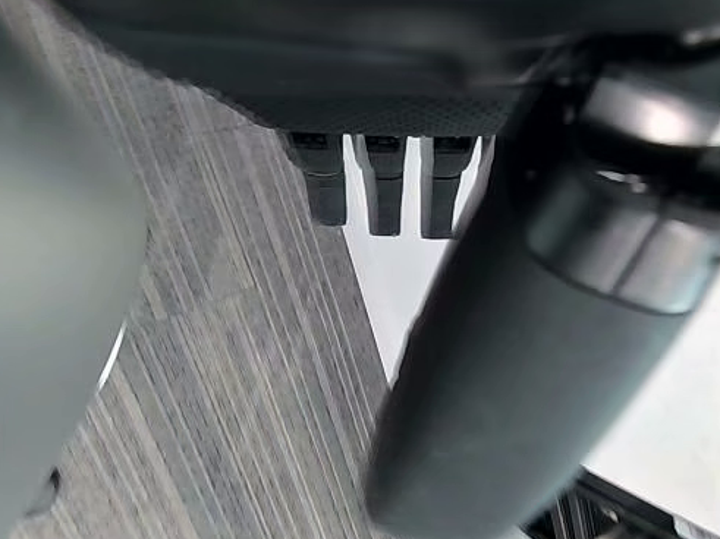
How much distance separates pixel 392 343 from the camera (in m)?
0.674

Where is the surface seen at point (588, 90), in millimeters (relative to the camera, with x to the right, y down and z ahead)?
(22, -17, 39)

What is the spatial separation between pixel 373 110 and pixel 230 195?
0.577 m

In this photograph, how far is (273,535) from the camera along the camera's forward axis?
2.234ft

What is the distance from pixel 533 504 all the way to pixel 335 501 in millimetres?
746

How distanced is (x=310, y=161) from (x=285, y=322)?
1.826 feet

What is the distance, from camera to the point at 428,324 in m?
0.049

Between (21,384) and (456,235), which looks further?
(21,384)

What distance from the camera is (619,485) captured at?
33.5 centimetres

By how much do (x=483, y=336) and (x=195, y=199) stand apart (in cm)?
61.5

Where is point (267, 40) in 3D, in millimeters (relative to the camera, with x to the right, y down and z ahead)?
(-9, -24, 47)

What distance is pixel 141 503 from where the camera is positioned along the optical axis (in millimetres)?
604

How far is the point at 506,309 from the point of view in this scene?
0.135ft

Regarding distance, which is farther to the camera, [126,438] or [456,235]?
[126,438]

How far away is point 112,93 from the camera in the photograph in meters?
0.565

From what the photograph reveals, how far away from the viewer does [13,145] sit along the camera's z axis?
196 millimetres

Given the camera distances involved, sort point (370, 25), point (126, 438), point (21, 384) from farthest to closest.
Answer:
1. point (126, 438)
2. point (21, 384)
3. point (370, 25)

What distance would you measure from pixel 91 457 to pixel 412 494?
2.103 ft

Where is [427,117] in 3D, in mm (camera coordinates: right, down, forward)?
(13, -28, 80)

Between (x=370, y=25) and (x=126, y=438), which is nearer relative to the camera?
(x=370, y=25)

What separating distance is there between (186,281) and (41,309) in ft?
1.438

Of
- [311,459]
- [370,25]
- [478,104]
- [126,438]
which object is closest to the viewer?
[370,25]

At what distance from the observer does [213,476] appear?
639mm
